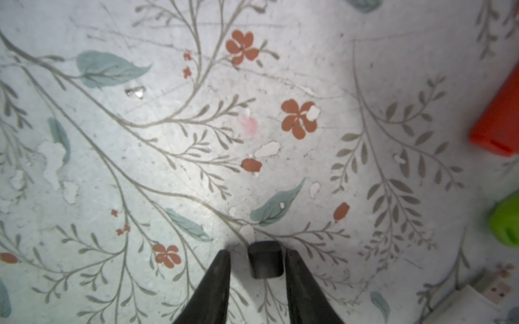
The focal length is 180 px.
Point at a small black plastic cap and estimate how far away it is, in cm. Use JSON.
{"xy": [265, 252], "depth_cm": 9.0}
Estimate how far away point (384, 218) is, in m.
0.09
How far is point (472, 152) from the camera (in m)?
0.08
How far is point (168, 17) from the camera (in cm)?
7.3
